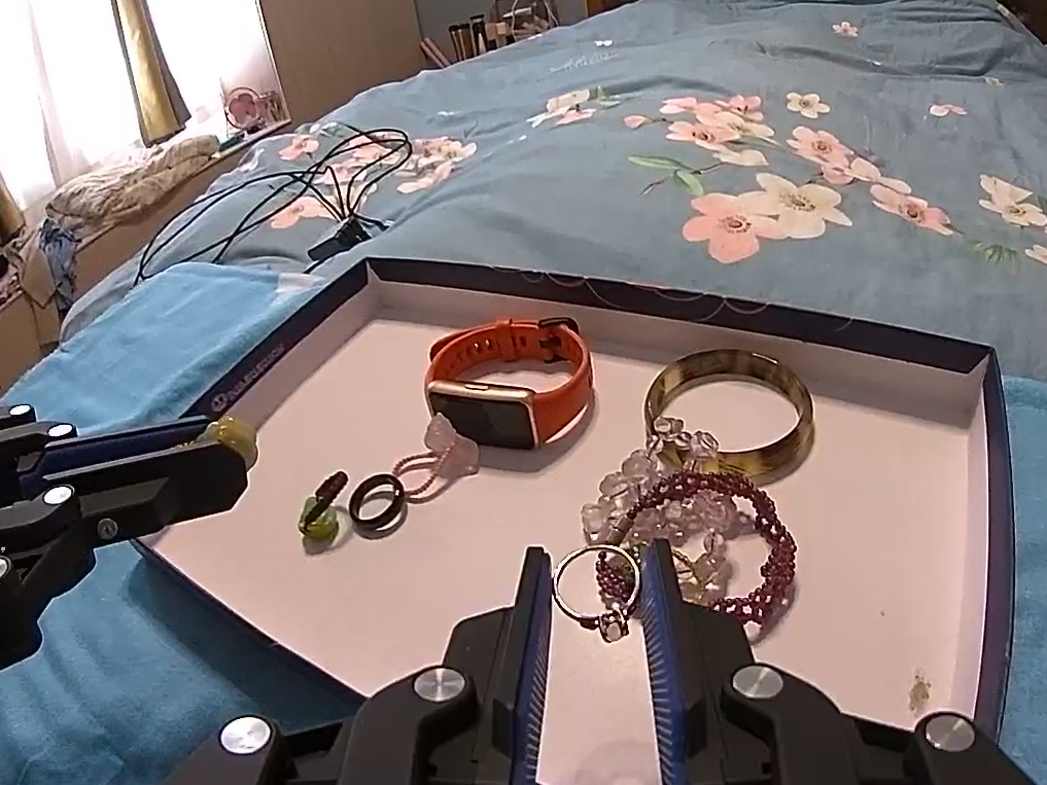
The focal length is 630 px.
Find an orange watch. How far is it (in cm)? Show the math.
Position in the image: (494, 416)
Edges: (425, 388), (592, 381)
Apparent size = √((592 − 425)² + (388 − 381)²) = 167 px
Actual size ≈ 6.2 cm
Depth = focal length × actual size / apparent size = 630 × 6.2 / 167 = 23.4 cm
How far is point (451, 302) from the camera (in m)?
0.302
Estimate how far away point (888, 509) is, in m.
0.192
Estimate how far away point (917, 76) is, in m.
1.005
